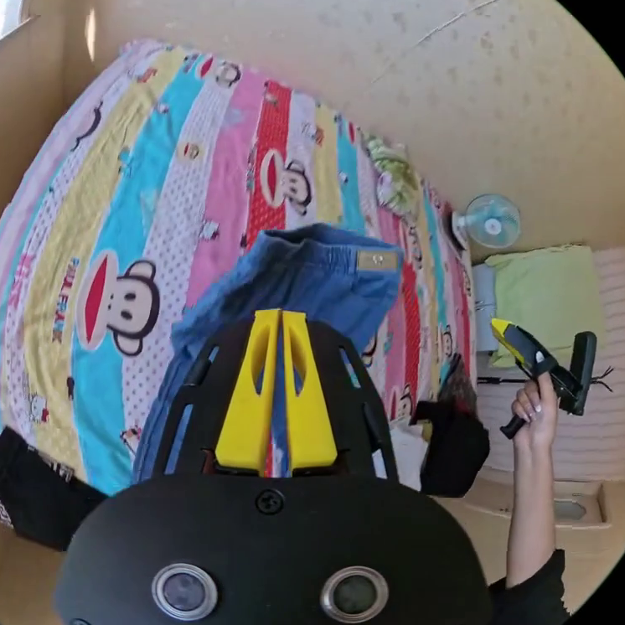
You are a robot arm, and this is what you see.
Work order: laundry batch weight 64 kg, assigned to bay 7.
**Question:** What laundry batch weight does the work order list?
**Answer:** 64 kg

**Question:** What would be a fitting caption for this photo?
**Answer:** A gripper with yellow fingers hovers over clothing on a colorful striped bed.

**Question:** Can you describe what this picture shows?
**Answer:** A wide-angle view shows a black and yellow gripper above blue denim on a bed with a cartoon monkey print, while a person's hand holds a similar gripper at the right near a small fan.

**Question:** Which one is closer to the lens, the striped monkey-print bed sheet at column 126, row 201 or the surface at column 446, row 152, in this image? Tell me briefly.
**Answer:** The striped monkey-print bed sheet at column 126, row 201 is nearer the lens.

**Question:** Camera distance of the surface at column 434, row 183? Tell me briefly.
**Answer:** Maybe 124.8 centimetres.

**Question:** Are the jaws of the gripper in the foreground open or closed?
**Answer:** Nearly closed

